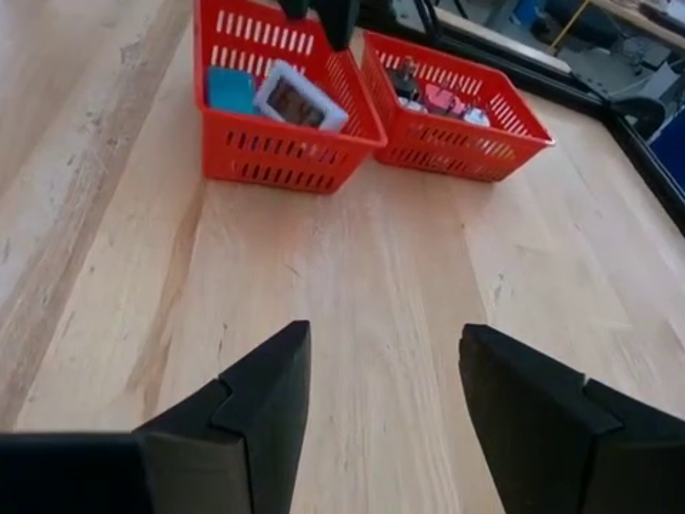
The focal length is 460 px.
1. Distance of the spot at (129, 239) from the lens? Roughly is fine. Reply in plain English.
238 millimeters.
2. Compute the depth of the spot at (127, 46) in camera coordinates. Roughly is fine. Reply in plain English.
Roughly 345 millimeters from the viewpoint.
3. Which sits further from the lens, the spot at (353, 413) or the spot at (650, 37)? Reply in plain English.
I'd go with the spot at (650, 37).
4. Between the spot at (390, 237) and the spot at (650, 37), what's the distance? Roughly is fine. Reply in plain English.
Estimated: 2391 millimeters.
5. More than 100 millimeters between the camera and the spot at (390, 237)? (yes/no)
yes
